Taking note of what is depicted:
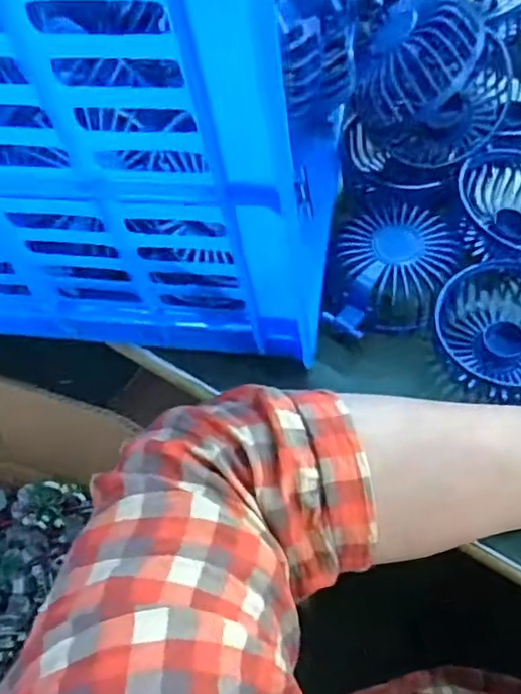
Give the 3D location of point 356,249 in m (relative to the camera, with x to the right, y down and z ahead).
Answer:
(0.064, -0.058, 0.411)

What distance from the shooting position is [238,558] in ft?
0.81

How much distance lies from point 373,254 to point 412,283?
3.1 centimetres

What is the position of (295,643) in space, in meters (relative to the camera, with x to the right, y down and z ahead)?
(0.017, 0.142, 0.270)

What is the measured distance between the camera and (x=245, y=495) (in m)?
0.28

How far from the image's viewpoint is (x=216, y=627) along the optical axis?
0.697 feet

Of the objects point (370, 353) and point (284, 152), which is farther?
point (370, 353)

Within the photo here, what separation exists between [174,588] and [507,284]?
0.972ft

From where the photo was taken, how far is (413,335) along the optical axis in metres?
0.39

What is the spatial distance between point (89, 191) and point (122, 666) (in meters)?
0.21

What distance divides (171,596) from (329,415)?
4.67 inches

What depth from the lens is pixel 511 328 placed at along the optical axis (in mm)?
375

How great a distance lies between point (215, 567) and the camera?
237 mm

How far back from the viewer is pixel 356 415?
0.30 m

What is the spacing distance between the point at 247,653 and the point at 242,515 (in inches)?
2.62

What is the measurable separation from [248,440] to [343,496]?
2.04 inches

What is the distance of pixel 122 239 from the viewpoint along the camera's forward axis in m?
0.32

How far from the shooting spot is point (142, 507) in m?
0.26

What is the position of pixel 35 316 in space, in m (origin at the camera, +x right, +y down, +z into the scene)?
(-0.133, -0.013, 0.392)
